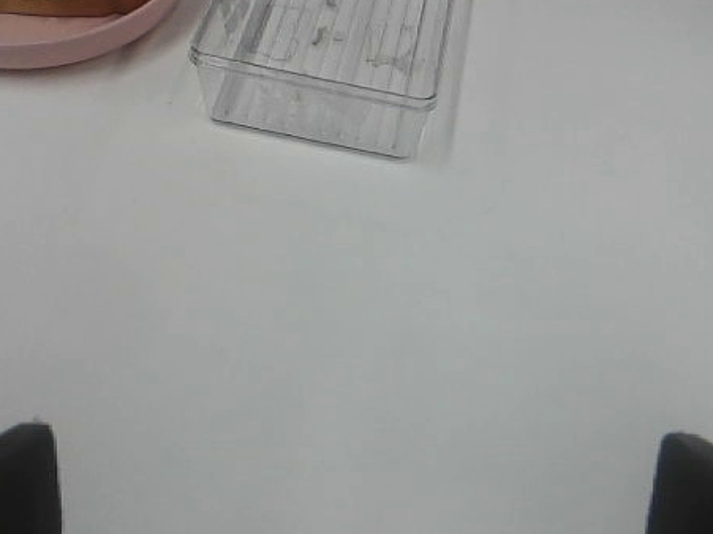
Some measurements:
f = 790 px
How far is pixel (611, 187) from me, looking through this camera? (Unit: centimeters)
45.0
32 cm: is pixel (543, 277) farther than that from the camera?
Yes.
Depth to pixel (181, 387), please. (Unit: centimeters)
35.3
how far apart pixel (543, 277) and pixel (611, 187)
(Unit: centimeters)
8.1
